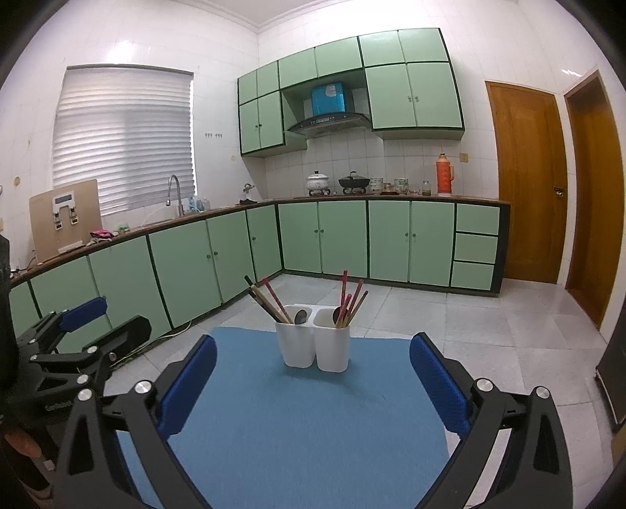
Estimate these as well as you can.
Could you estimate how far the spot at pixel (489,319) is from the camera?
It's about 132.9 centimetres away.
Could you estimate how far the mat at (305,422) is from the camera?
It's about 34.9 centimetres away.
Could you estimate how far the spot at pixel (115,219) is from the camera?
It's about 138.5 centimetres away.
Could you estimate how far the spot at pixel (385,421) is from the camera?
It's about 33.0 centimetres away.
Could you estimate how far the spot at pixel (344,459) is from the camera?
It's about 27.0 centimetres away.
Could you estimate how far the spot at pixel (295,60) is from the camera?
It's about 178.7 centimetres away.
